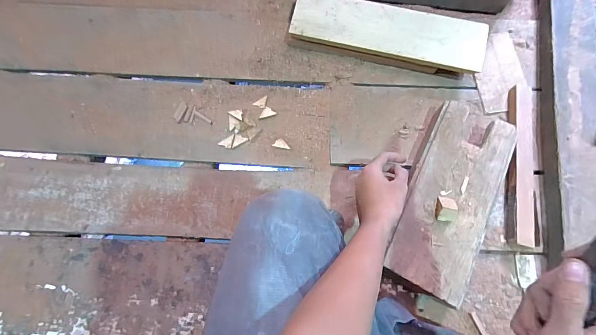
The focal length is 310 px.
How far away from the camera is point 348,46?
654 millimetres

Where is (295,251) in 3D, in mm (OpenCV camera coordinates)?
(-3, 90, 334)

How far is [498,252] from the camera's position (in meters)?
0.572

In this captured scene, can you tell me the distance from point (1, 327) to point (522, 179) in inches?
37.65

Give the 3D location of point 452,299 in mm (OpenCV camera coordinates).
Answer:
(243, 208, 489)

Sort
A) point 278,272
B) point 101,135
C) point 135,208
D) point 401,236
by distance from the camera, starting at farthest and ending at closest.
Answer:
point 101,135, point 135,208, point 401,236, point 278,272

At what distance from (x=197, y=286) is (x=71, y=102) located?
47.8cm

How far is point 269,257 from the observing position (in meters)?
0.330

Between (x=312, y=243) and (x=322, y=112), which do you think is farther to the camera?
(x=322, y=112)

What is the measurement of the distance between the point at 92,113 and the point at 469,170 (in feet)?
2.486

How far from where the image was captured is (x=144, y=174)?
24.22 inches

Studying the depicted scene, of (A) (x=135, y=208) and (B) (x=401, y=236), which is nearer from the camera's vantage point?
(B) (x=401, y=236)

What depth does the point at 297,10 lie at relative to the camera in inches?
25.78

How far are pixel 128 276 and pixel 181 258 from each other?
9.4 cm

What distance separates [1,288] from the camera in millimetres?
549

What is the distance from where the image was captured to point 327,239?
36.2 cm

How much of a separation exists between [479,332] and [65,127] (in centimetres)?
87.8

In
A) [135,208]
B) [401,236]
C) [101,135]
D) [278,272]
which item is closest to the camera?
[278,272]

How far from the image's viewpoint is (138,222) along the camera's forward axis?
581 mm

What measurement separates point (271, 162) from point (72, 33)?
0.566m

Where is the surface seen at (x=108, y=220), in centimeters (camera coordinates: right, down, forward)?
(-35.4, 10.0, 58.1)

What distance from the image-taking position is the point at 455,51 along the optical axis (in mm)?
640

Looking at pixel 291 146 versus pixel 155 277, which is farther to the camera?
pixel 291 146
